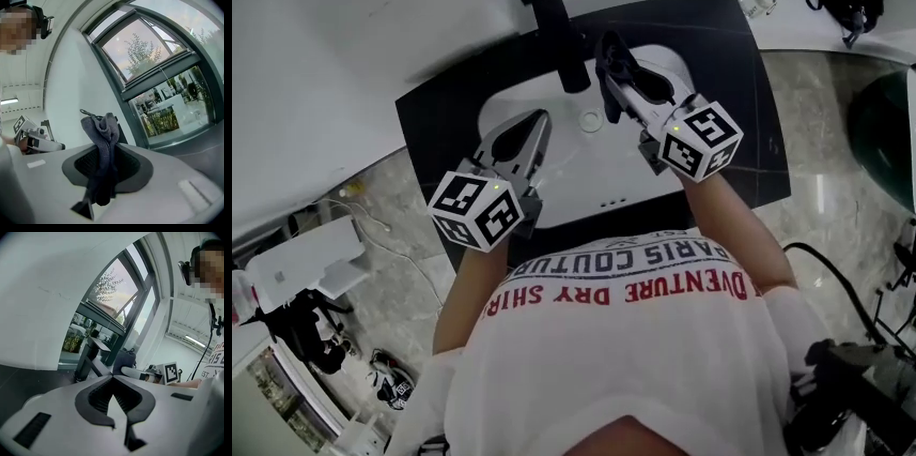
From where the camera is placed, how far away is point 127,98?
1.761 ft

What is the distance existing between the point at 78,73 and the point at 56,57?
1244 millimetres

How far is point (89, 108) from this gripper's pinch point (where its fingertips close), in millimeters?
320

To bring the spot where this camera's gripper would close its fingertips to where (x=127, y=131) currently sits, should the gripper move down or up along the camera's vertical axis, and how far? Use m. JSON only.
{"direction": "down", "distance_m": 0.095}

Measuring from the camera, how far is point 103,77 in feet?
1.677

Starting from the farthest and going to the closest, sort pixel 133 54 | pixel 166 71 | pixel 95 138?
pixel 133 54 > pixel 166 71 > pixel 95 138

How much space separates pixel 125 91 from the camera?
529 millimetres

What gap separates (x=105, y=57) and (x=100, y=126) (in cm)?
75.5

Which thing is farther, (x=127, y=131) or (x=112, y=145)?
(x=127, y=131)

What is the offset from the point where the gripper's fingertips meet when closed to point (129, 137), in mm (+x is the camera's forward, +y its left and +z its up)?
(358, -142, -135)

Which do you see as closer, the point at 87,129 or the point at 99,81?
the point at 87,129

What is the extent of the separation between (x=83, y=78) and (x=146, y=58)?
0.544m

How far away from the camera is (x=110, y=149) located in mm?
89

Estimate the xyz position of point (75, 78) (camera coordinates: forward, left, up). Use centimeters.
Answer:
(45.7, 29.5, 27.5)

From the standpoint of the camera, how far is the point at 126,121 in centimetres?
49.8

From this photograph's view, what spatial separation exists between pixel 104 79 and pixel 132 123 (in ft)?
1.413

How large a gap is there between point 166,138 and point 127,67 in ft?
2.554

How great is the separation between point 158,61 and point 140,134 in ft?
2.125

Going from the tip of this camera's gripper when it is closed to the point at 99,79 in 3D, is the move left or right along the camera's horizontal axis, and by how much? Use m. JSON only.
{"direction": "left", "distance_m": 0.082}

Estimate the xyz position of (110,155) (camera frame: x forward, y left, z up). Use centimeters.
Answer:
(8.9, 0.2, -6.5)

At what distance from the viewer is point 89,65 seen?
1.378 ft

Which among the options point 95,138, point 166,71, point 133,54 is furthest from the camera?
point 133,54

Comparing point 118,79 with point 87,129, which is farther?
point 118,79

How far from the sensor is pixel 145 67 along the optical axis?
0.461m

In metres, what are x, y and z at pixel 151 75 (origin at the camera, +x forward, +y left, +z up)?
(0.405, -0.285, 0.258)

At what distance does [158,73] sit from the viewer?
0.372 meters

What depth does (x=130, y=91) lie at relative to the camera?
50.9 cm
